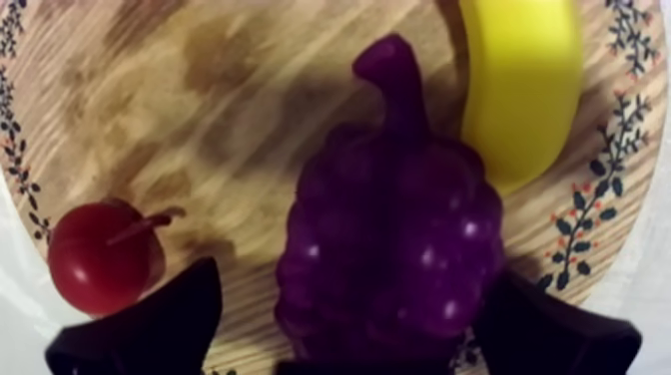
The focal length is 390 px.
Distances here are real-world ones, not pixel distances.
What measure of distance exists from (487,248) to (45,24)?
0.215 metres

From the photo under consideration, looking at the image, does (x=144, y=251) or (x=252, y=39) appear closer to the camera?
(x=252, y=39)

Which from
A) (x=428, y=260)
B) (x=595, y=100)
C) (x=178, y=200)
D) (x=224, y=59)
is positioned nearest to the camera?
(x=428, y=260)

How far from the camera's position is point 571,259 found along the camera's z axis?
0.133 meters

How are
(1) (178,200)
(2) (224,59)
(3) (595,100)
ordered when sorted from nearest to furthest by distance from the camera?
(3) (595,100) < (2) (224,59) < (1) (178,200)

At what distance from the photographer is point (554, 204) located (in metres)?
0.129

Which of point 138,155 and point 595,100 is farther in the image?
point 138,155

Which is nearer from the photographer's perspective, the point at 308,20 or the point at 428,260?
the point at 428,260

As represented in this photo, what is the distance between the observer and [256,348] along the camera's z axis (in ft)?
0.583

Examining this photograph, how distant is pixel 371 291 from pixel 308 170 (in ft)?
0.124

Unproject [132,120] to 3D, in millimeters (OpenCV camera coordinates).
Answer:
(-90, -31, 153)

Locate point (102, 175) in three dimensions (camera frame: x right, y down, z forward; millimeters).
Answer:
(-114, -8, 164)

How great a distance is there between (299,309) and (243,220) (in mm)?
58

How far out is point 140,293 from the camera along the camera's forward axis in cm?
15.4

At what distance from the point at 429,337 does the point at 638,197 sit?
10.5cm

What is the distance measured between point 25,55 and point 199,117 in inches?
4.55

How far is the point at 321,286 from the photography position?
0.106 metres

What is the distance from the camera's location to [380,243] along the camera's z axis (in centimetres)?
9.3

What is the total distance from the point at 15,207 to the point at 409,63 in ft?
0.761

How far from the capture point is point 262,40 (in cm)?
13.4

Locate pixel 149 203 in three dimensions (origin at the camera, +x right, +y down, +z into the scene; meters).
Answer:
(-0.087, 0.006, 0.165)

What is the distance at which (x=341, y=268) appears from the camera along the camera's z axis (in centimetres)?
10.1

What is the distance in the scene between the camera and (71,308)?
0.208 m
